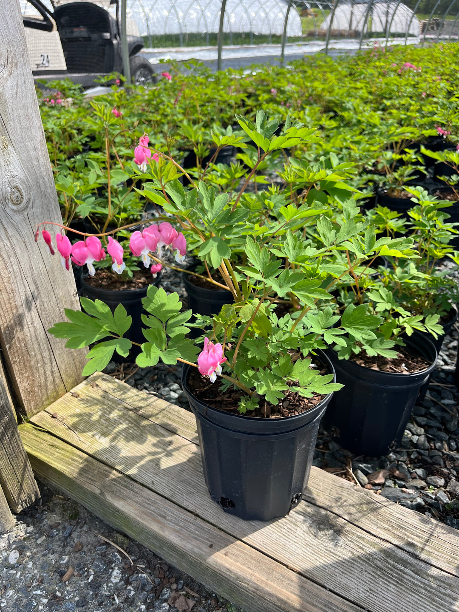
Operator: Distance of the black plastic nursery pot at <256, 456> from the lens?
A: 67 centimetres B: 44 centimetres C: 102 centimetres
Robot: A
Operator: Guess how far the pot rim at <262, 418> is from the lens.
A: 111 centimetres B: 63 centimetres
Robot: B
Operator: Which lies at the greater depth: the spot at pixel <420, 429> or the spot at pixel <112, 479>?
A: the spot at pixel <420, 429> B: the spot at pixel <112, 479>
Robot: A
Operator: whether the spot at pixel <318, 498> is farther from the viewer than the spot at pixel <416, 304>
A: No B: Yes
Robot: A
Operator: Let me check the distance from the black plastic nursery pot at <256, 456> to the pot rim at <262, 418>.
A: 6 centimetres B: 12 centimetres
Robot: A
